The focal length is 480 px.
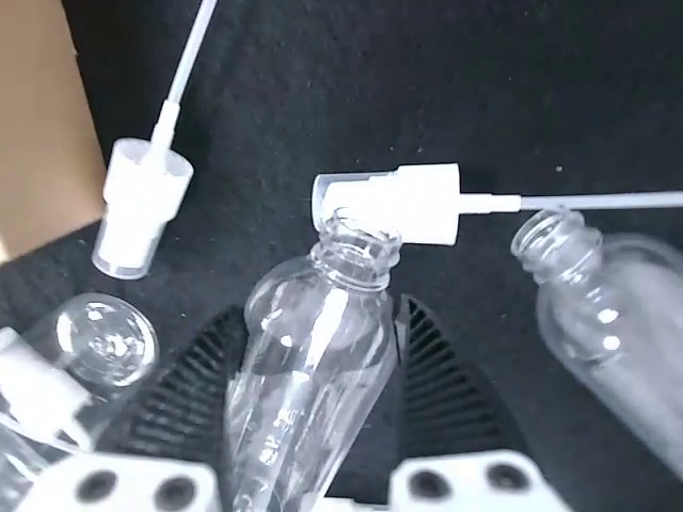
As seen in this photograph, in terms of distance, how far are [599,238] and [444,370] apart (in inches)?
2.28

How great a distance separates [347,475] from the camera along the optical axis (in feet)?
0.625

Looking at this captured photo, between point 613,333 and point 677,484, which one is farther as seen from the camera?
point 677,484

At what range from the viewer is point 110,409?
7.64 inches

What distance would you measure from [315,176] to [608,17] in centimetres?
9.0

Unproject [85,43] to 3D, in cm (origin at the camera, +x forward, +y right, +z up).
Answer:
(14.8, -7.6, 6.3)

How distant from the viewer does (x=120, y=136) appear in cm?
15.7

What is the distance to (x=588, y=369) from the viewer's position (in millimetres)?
134

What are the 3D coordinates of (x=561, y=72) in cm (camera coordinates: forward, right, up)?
(13.2, 6.1, 4.8)

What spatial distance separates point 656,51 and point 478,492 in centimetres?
12.1

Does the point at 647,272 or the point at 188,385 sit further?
the point at 647,272

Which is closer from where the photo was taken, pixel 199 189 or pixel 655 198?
pixel 655 198

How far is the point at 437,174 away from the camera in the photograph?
131 mm

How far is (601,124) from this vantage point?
0.135m

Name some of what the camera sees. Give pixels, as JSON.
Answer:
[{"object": "gripped bottle", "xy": [311, 353]}]

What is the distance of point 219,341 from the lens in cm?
11.3

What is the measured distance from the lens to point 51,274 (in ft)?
0.585

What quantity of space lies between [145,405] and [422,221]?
0.084 metres
